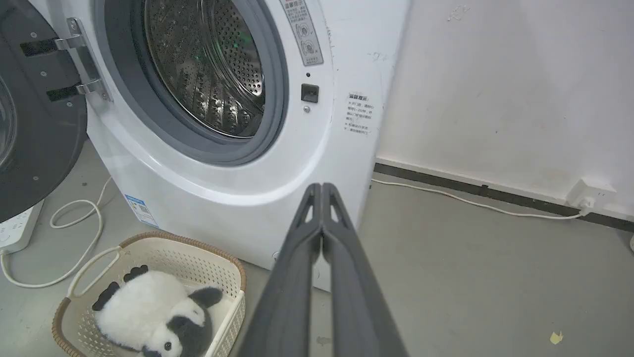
Given pixel (90, 255) and the plush laundry near (148, 313), return the one closer to the camera.
the plush laundry near (148, 313)
Does the gap between the lens and pixel (424, 222) exceed 170 cm?
nope
How far does pixel (435, 341) lie from the point of view of this shot (cm)? No need to be exact.
51 cm
Kindly provide the distance between the plush laundry near (148, 313) and pixel (88, 191). Use cm. No need to be exact.
67 cm
Tell me which of pixel (409, 138) and pixel (323, 300) is more distant from the lens.
pixel (409, 138)
depth of pixel (88, 191) relative to pixel (268, 58), how much more
Use cm. No need to be exact.
54 cm
how far is it pixel (424, 222) to pixel (268, 58)
Use cm. No need to be exact.
68 cm
